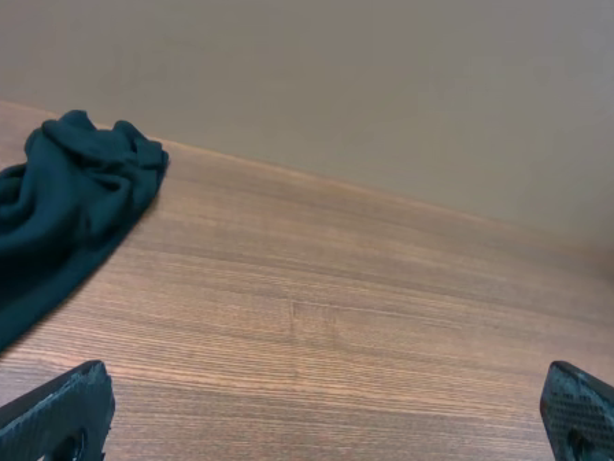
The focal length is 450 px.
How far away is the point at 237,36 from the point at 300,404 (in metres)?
0.42

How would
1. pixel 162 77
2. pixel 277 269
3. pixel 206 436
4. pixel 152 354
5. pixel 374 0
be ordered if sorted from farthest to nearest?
1. pixel 162 77
2. pixel 374 0
3. pixel 277 269
4. pixel 152 354
5. pixel 206 436

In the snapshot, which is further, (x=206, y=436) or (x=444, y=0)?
(x=444, y=0)

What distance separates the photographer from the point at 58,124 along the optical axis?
445 mm

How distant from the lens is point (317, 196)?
1.915ft

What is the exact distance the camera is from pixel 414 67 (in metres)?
0.56

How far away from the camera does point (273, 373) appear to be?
1.049 feet

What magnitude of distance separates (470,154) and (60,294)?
0.54m

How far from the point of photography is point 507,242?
645 millimetres

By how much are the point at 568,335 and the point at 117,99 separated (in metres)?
0.60

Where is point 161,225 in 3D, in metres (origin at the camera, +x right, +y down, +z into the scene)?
(-0.139, -0.005, 0.433)

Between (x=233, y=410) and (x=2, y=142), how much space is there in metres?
0.39

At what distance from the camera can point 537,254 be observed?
644 millimetres

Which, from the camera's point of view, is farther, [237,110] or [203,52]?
[237,110]

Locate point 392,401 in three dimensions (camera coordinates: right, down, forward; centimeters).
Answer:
(6.4, 12.7, 32.9)

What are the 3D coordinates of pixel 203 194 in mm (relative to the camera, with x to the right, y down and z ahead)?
(-115, -41, 506)

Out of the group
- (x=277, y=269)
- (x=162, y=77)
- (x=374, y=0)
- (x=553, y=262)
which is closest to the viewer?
(x=277, y=269)

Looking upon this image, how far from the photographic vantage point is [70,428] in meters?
0.08

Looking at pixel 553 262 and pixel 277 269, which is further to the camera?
pixel 553 262

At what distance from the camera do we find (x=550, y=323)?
1.601 feet

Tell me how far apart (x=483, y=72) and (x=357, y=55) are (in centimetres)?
16.9

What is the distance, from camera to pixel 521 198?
683 mm

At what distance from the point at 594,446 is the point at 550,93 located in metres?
0.62
